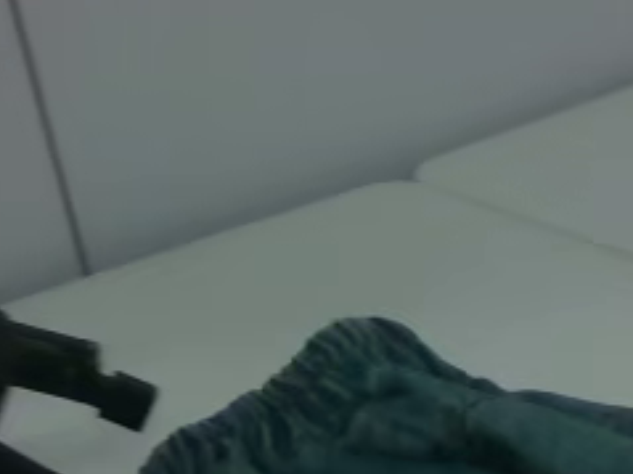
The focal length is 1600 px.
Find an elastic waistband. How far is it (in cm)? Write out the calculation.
Position in the image: (303, 409)
Endpoints: (144, 466), (428, 349)
Size in the image = √((428 - 144)² + (466 - 349)²) = 307 px
Physical size ≈ 12.0 cm
Depth = focal length · physical size / size in the image = 1600 · 12.0 / 307 = 62.5 cm
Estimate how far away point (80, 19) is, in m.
0.820
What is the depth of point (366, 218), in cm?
86.2
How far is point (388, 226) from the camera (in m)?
0.842
